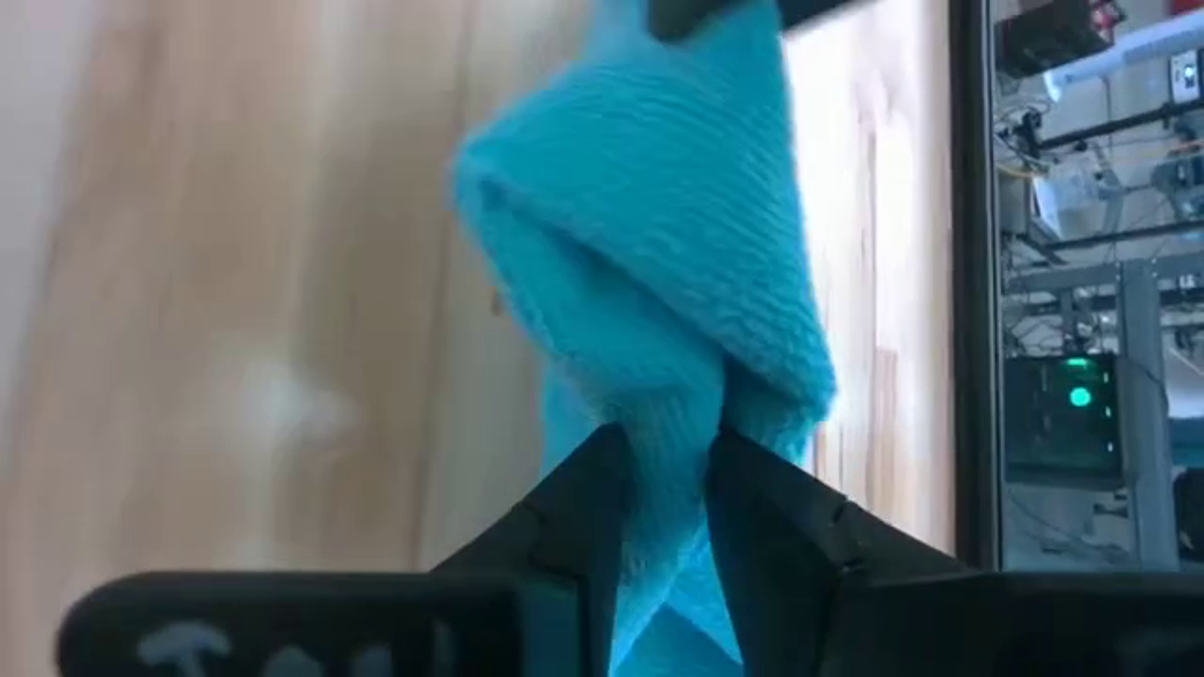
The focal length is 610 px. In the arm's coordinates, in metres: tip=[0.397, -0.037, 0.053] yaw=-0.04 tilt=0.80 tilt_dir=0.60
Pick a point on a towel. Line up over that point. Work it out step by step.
Towel: pixel (663, 407)
Spot straight below the gripper: (478, 427)
Gap right in the picture ≈ -0.013 m (as if seen from straight overhead; perspective puts the point's pixel right of the landing spot)
Gap up in the picture ≈ 0.006 m
Picture right, in the arm's axes = (cos(yaw), sin(yaw)) = (cos(-0.04), sin(-0.04)) = (0.999, -0.040)
Picture up, in the arm's axes = (-sin(yaw), cos(yaw)) = (0.040, 0.999)
Move = gap right × picture right + gap up × picture up = -0.013 × (0.999, -0.040) + 0.006 × (0.040, 0.999) = (-0.013, 0.007) m
New position = tip + move = (0.397, -0.037) + (-0.013, 0.007) = (0.384, -0.030) m
Distance to move = √((-0.013)² + 0.007²) = 0.015 m
Lined up before moving (within 0.02 m)? 0.015 < 0.02, so yes
